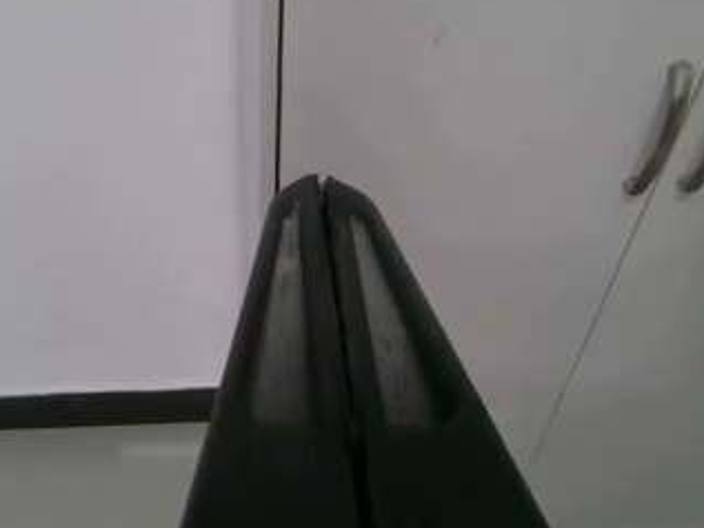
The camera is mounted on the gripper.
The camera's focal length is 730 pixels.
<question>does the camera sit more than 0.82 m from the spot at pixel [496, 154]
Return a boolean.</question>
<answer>false</answer>
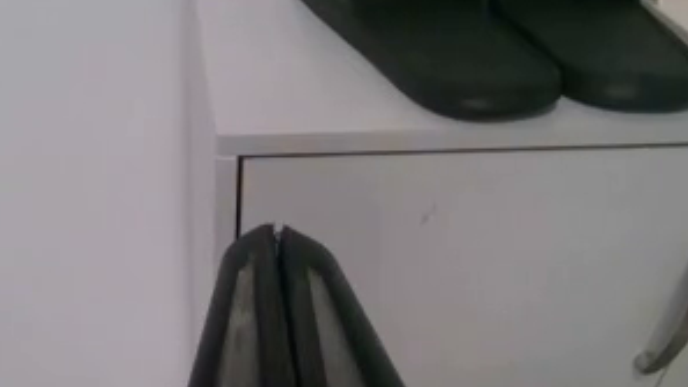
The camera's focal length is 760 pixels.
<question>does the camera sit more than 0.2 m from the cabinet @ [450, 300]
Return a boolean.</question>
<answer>true</answer>
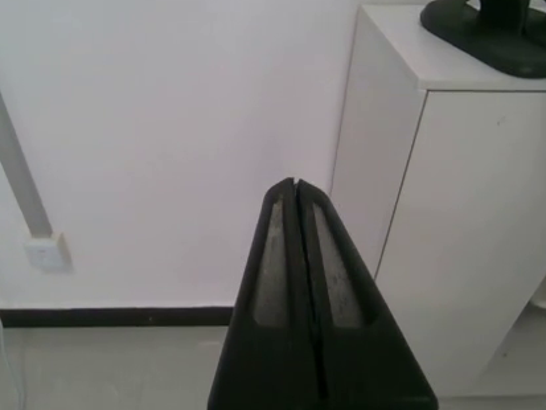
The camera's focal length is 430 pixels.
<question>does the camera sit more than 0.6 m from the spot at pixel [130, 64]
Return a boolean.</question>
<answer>false</answer>
